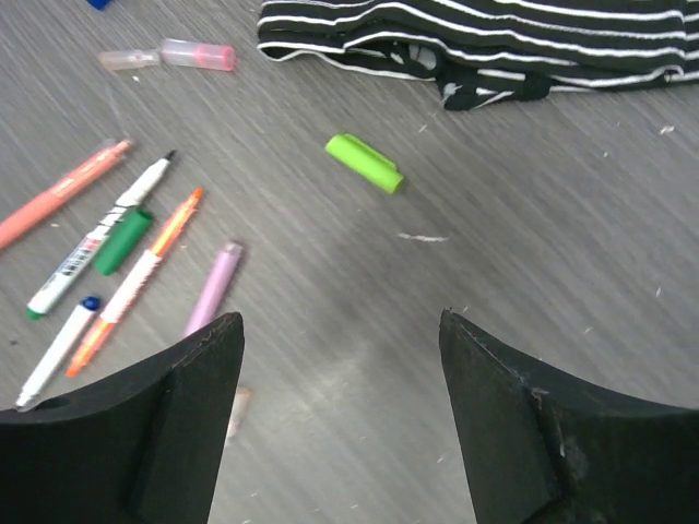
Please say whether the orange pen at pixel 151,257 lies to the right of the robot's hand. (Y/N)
N
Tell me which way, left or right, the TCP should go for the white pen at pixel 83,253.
left
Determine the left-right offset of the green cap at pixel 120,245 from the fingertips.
124 mm left
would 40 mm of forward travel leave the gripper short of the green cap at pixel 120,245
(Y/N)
Y
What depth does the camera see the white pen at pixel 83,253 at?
246 mm
